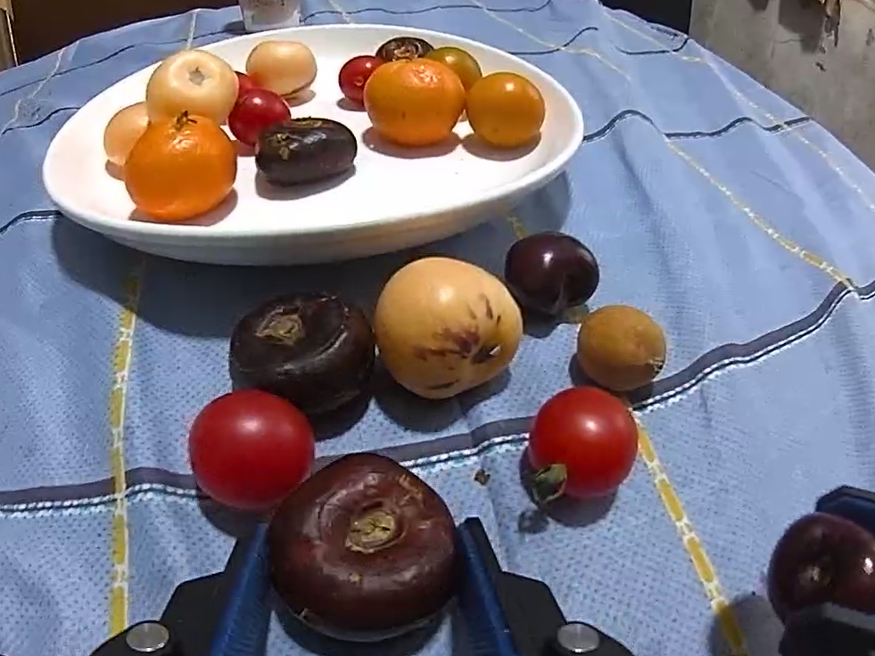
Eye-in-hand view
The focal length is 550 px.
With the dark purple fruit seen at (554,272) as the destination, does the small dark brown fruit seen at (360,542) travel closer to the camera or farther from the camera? Farther
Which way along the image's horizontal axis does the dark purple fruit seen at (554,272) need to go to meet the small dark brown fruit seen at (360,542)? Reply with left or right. Left
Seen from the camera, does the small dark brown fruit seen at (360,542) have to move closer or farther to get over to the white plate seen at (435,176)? Farther
